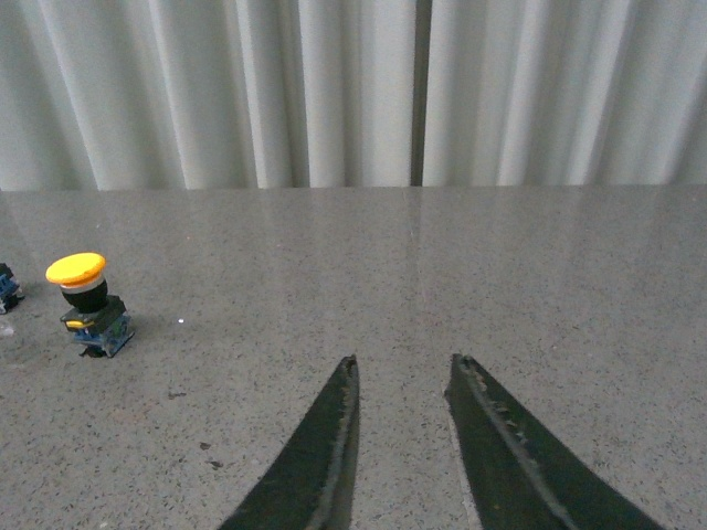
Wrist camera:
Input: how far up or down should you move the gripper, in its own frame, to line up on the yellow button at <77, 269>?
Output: Move the gripper 8.8 cm down.
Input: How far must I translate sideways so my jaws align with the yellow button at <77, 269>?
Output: That's 20.8 cm left.
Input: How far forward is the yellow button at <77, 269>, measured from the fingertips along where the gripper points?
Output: Looks like 19.7 cm.
